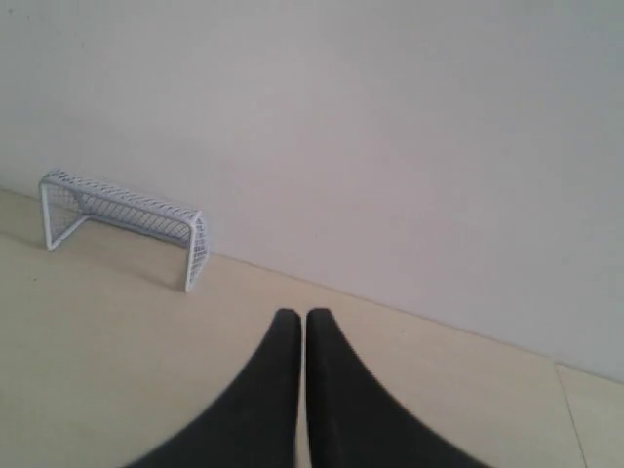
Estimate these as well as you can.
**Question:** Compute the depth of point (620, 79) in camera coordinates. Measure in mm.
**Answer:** 464

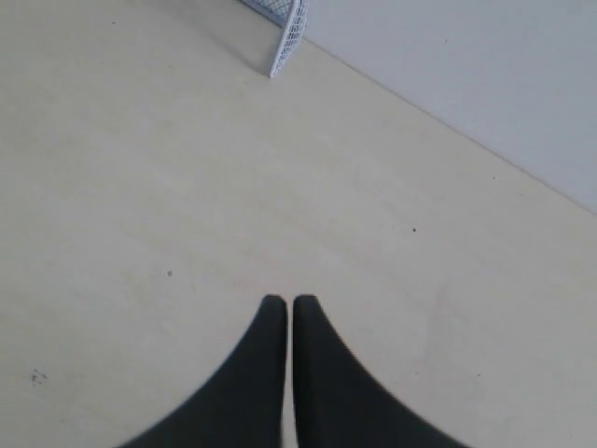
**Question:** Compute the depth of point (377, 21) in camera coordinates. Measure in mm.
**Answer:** 522

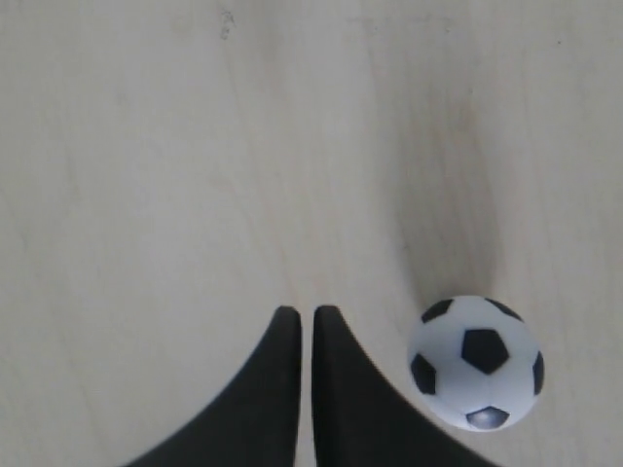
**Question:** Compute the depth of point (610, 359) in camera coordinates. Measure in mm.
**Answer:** 146

